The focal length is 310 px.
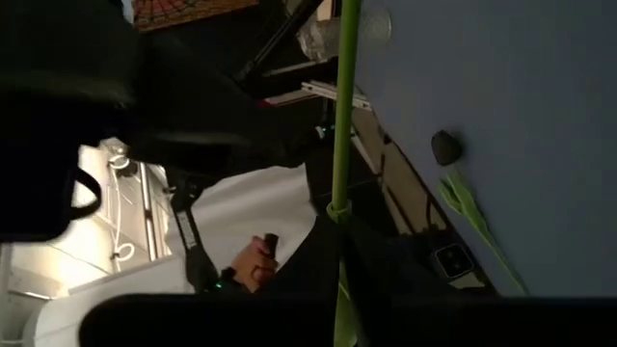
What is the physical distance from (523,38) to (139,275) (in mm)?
3123

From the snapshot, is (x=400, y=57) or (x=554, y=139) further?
(x=400, y=57)

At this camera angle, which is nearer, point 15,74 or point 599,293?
point 15,74

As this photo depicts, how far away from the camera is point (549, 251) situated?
0.328 metres

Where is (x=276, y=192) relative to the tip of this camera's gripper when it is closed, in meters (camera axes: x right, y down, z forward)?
(-0.290, 0.121, 2.413)

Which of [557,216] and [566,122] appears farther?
[557,216]

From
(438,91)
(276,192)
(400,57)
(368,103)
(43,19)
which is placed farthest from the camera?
(276,192)

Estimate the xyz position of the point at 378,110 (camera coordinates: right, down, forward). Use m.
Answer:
(0.127, -0.122, 0.592)

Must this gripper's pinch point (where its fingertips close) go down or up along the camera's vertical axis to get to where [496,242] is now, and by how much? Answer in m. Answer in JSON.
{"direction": "down", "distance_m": 0.069}

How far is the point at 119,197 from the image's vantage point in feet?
13.157

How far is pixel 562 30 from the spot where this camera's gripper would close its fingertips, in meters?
0.274

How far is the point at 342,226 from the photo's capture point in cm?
9.8

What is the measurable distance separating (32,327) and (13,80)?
10.740ft

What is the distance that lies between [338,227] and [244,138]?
0.148 ft

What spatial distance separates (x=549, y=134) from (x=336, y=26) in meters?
0.304

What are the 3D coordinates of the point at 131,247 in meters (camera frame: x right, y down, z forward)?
(-2.129, 0.858, 3.687)

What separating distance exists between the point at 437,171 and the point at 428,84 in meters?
0.130

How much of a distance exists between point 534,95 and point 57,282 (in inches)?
141.30

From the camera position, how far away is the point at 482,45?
0.326 m

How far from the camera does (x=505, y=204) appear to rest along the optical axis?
36.7cm

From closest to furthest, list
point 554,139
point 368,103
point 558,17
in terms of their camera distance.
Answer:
1. point 558,17
2. point 554,139
3. point 368,103

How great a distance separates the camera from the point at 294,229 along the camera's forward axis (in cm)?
239.5

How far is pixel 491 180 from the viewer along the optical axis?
0.376 m

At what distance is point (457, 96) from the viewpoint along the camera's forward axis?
1.261ft

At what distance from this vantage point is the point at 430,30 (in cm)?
39.4

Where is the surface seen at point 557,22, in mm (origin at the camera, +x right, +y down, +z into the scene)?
(201, -124, 252)

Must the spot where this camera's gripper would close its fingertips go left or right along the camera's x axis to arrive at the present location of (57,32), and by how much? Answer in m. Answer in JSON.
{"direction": "left", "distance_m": 0.077}
